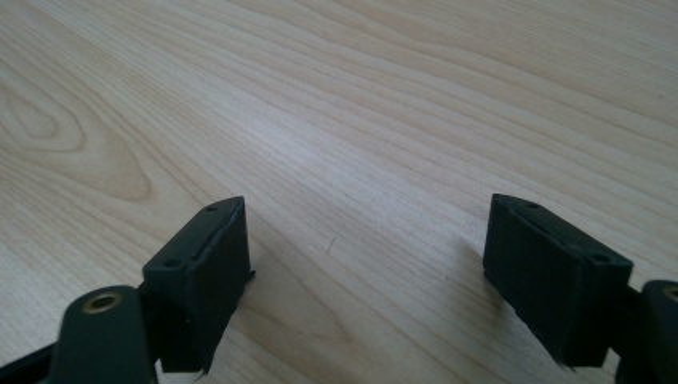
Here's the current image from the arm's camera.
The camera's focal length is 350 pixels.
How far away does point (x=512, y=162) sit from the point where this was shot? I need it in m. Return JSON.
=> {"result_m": 0.125}
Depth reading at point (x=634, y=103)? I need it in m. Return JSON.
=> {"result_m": 0.139}
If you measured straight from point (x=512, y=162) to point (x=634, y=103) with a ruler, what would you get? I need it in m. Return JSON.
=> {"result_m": 0.063}
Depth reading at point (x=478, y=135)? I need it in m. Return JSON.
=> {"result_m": 0.131}
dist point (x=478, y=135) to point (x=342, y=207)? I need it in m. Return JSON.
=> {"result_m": 0.060}
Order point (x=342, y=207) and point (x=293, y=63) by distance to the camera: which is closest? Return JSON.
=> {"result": "point (x=342, y=207)"}
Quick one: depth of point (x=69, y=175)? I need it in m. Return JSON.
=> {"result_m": 0.121}
